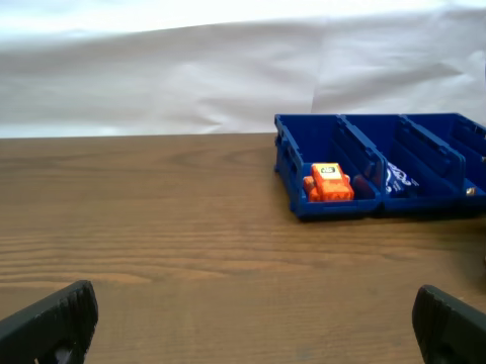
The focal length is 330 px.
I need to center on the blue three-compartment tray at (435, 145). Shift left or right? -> Easy: right.
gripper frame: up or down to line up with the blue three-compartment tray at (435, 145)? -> Move down.
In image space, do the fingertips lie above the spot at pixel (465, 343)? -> Yes.
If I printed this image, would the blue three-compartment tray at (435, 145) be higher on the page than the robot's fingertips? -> Yes.
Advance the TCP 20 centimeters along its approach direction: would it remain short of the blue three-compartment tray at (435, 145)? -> Yes
